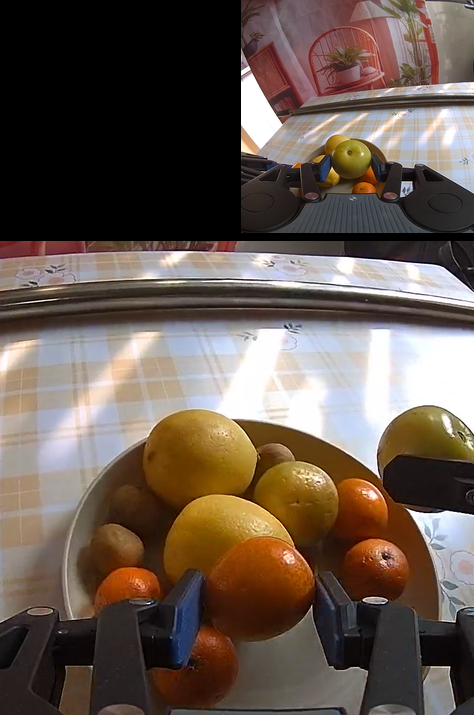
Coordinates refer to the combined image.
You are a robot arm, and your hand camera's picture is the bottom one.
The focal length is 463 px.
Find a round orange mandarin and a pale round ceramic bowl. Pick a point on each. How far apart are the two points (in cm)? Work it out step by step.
Round orange mandarin: at (260, 588), depth ≈ 13.2 cm
Pale round ceramic bowl: at (413, 542), depth ≈ 25.3 cm
Gap across the image ≈ 8.9 cm
Depth gap = 25.3 - 13.2 = 12.1 cm
Distance = sqrt(gap across the image^2 + depth gap^2) = sqrt(8.9^2 + 12.1^2) = 15.0 cm
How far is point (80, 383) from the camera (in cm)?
31.0
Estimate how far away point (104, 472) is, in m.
0.233
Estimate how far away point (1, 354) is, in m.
0.313
